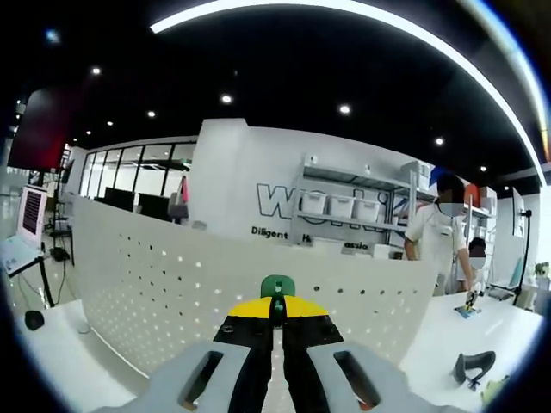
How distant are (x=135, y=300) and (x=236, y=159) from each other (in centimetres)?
253.3

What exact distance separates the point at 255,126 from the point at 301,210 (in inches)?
62.99

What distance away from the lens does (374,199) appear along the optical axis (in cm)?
251.0

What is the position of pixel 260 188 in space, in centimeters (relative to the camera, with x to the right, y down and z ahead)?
(-25.7, -34.5, 260.0)

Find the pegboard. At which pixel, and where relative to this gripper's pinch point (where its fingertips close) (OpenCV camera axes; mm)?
(172, 292), offset (-145, 46, 59)

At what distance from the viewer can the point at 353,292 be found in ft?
0.554

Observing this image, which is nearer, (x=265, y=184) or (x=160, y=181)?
(x=265, y=184)

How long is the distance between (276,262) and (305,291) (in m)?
0.042

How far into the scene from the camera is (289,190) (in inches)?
101.67

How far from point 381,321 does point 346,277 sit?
0.083 m

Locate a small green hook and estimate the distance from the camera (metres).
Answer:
(276,286), 0.125 metres

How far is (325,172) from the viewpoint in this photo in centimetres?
213.1

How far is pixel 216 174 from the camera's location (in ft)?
8.125

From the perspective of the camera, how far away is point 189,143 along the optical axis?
3.272 meters

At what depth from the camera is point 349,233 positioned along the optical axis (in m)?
2.461

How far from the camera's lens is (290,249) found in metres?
0.176

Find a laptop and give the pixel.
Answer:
(17, 249)

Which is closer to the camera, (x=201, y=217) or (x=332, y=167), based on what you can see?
(x=332, y=167)

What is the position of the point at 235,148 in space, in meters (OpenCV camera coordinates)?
(-0.625, -0.941, 2.491)

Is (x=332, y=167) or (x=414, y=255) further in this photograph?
(x=332, y=167)
